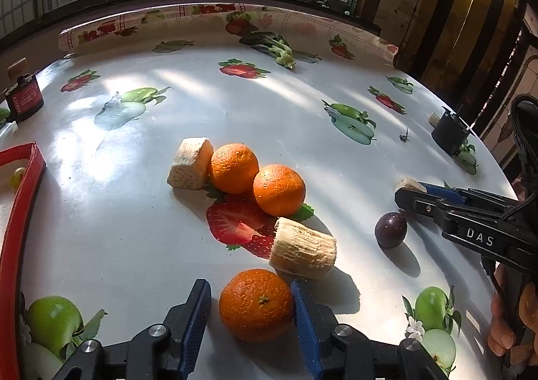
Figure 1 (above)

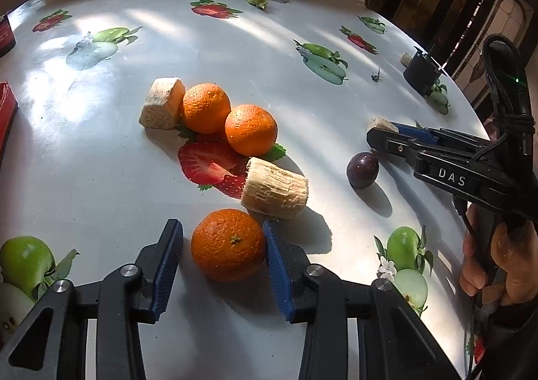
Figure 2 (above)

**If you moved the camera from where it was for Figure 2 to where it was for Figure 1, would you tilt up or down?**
up

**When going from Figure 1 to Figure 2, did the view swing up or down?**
down

